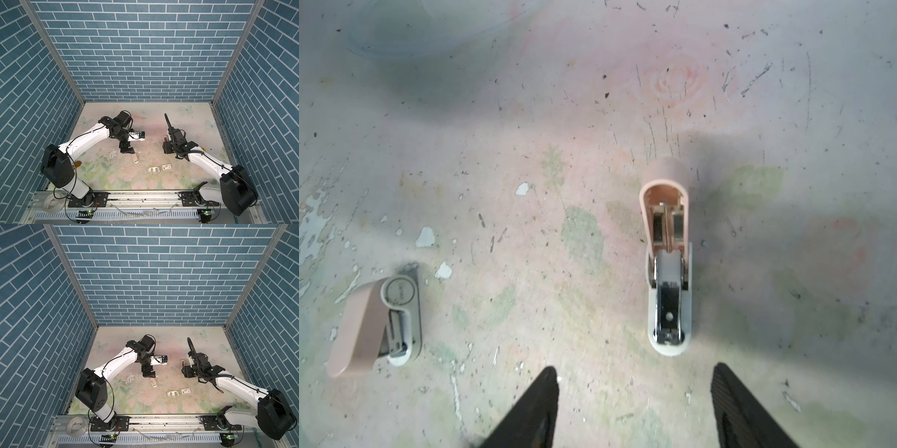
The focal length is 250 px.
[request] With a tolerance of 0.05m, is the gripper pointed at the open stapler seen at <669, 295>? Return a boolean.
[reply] True
